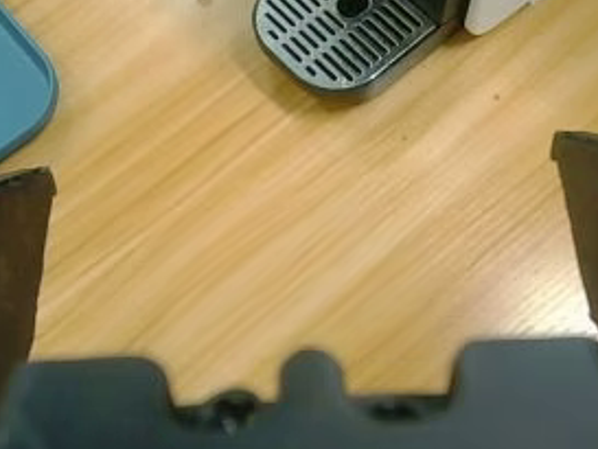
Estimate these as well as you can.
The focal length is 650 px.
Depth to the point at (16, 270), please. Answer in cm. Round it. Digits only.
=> 11
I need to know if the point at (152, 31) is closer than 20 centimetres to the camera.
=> no
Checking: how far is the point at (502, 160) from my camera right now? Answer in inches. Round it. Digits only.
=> 13
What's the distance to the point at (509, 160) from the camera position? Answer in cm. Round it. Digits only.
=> 34
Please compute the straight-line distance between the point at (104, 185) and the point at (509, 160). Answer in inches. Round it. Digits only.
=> 8
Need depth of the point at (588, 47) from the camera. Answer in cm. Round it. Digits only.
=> 36
